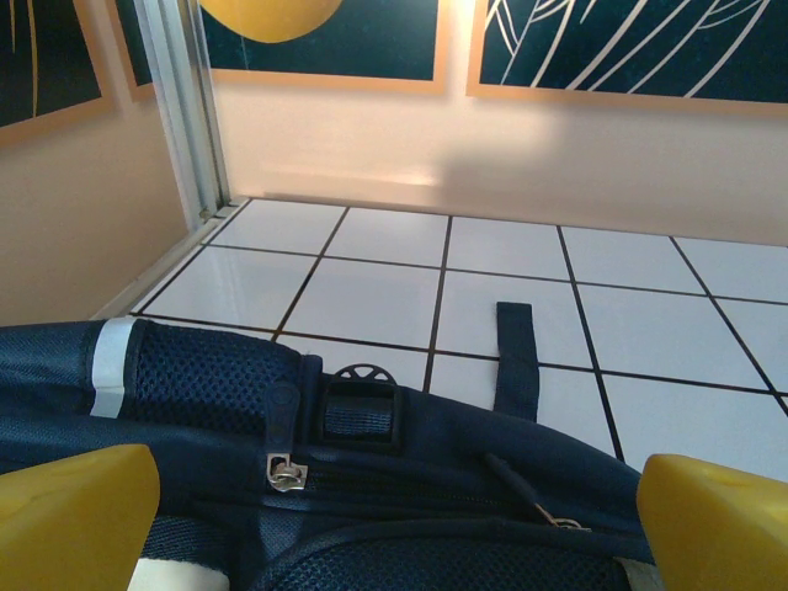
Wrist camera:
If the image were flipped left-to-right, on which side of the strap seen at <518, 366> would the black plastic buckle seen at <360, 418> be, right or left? right
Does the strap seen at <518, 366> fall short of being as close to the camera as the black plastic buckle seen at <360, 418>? yes
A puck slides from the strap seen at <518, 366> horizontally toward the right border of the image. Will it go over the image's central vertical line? no
